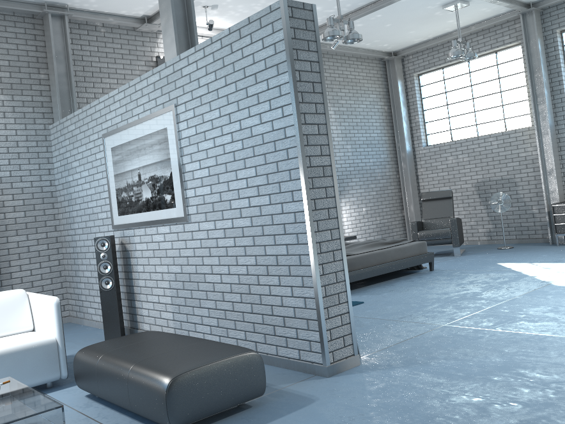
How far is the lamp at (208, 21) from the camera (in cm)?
786.9
